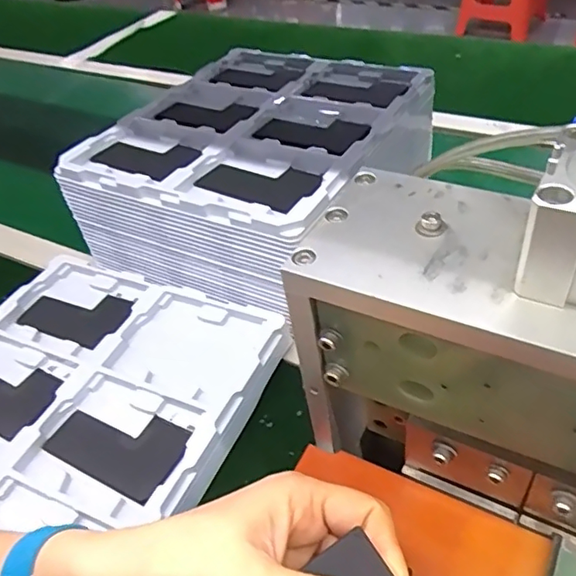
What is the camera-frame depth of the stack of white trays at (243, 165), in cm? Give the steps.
Edges: (58, 160), (429, 160)
True size parallel to the image plane ≈ 40.3 cm
Size in pixels = 429 - 58 = 371 px
Focal length ≈ 540 px
Depth = focal length × true size / size in pixels = 540 × 40.3 / 371 = 58.7 cm
